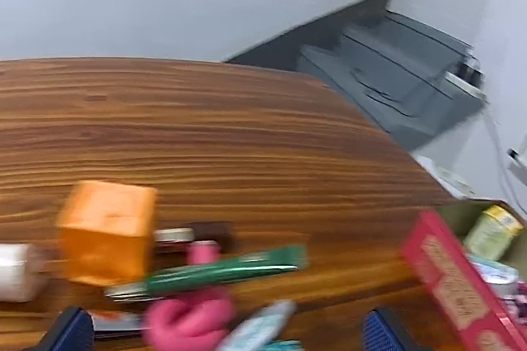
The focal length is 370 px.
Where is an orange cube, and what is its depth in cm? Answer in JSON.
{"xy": [106, 222], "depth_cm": 22.9}
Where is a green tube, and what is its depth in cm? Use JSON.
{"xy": [289, 257], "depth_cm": 21.3}
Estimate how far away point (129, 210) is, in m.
0.240
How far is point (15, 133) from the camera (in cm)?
38.7
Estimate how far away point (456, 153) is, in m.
1.330
